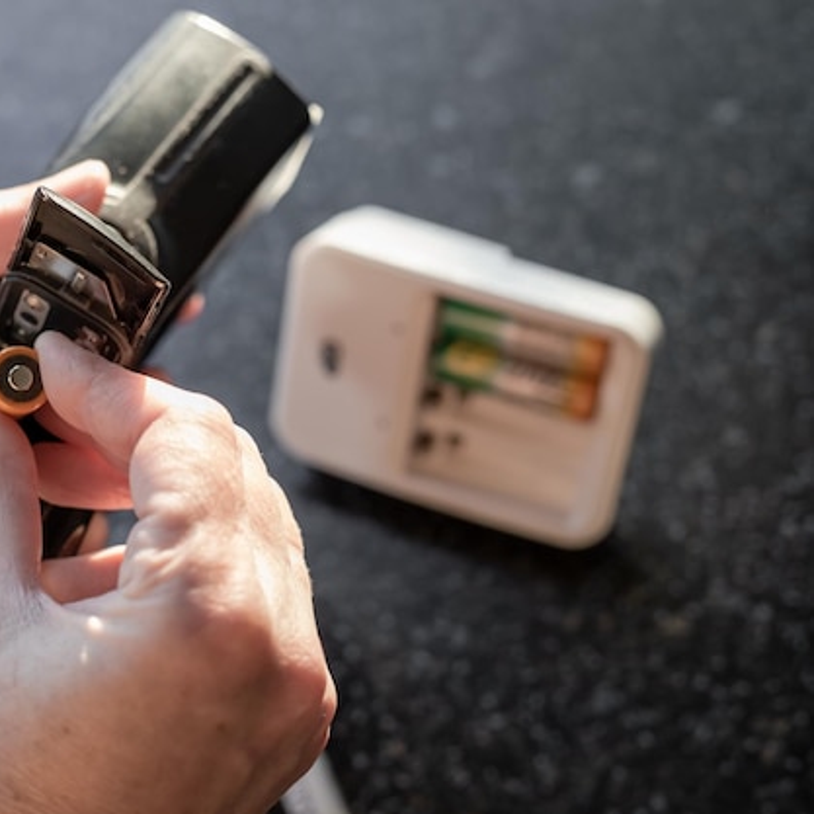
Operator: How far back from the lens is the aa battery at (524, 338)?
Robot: The depth is 654 mm.
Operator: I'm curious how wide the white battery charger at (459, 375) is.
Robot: I'd estimate 76 mm.
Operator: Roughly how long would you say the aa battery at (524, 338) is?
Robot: My estimate is 49 mm.
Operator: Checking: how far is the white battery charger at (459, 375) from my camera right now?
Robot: I'd estimate 668 mm.
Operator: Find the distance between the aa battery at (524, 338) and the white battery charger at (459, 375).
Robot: Straight line: 24 mm.
